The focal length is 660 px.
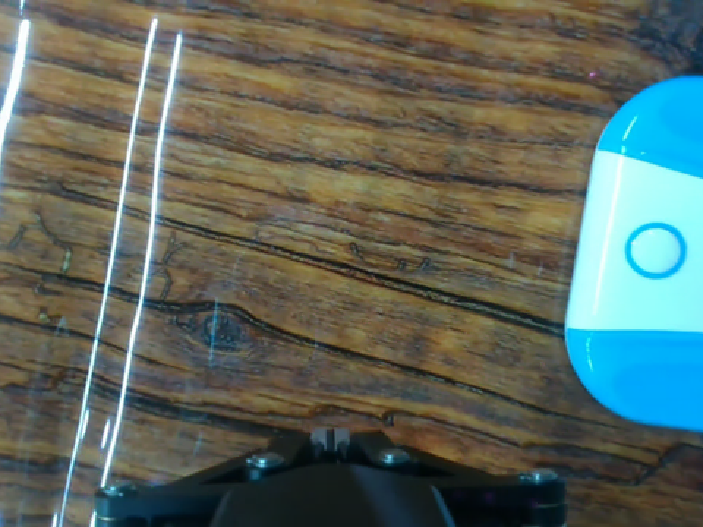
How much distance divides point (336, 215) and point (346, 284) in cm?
3.6

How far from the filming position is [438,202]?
340 mm

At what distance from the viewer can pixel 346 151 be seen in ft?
1.11

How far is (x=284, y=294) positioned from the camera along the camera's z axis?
1.129 ft

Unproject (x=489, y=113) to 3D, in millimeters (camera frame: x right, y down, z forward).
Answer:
(70, -76, 336)

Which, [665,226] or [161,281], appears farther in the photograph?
[161,281]

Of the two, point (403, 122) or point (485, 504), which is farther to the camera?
point (403, 122)

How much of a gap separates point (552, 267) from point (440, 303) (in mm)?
60

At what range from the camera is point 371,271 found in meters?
0.34

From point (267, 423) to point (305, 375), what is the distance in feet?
0.11

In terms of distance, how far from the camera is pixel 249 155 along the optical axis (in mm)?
337

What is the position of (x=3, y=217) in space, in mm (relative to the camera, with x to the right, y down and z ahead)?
(-179, -24, 340)

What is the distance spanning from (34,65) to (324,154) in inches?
6.05

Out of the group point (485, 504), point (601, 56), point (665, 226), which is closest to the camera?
point (485, 504)

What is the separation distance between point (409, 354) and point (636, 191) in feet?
0.45

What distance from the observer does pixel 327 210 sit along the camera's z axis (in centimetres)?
34.1

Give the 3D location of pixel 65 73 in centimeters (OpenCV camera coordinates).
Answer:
(-14.5, -9.6, 33.4)

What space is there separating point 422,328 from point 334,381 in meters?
0.05

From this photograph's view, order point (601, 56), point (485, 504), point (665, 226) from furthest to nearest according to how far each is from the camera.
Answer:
point (601, 56) → point (665, 226) → point (485, 504)

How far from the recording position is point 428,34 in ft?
1.10

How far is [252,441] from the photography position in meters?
0.35

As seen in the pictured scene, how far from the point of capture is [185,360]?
0.34 m
